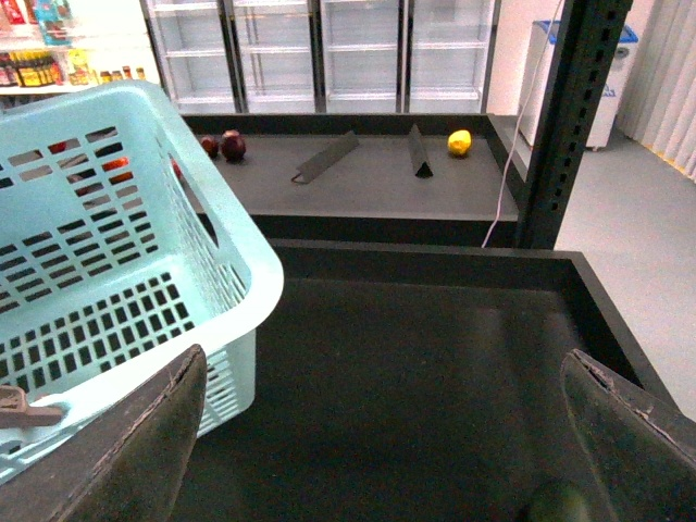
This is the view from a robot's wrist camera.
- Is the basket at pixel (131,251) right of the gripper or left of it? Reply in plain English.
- To line up with the basket at pixel (131,251), the gripper must shift left.
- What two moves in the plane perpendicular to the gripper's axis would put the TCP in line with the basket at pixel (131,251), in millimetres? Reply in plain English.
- The in-plane displacement from the gripper axis to the basket at pixel (131,251) amounts to 242 mm left and 148 mm down.
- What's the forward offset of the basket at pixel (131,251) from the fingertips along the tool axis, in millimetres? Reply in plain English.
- The along-axis distance from the fingertips to the basket at pixel (131,251) works out to 330 mm.
